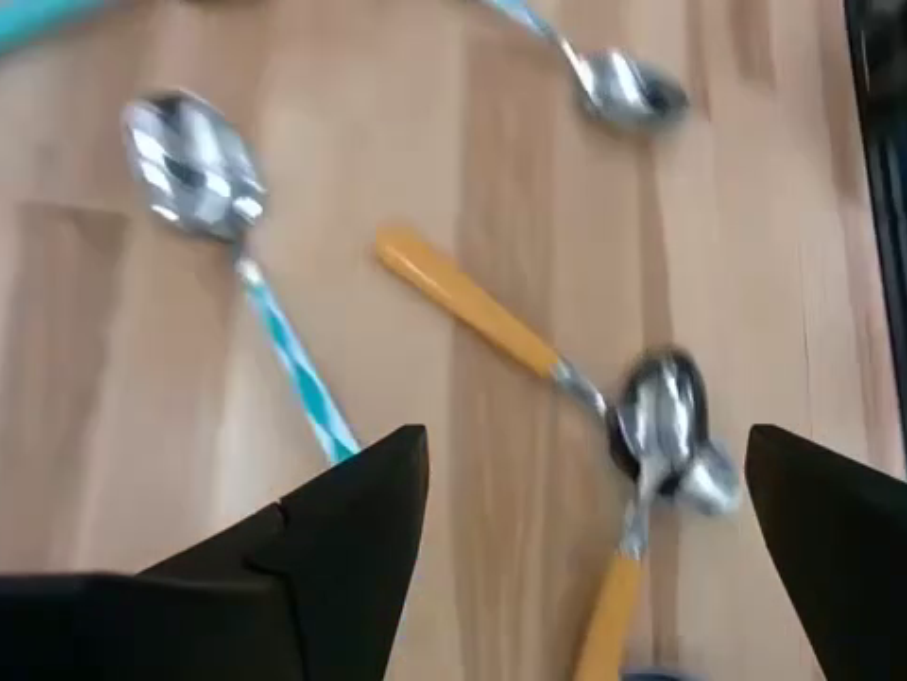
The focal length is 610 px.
Sideways, where's the patterned teal-handled spoon at pixel (189, 154) compared to the fingertips? Round it.
left 15 cm
Check the wrist cam and decide if the hand goes up or down to aim at the patterned teal-handled spoon at pixel (189, 154).
up
How far away from the fingertips is the teal handle at pixel (331, 432)? Round it.
16 cm
How far forward, along the gripper's axis, is the patterned teal-handled spoon at pixel (189, 154) from the tips of the jaws? Round it.
16 cm
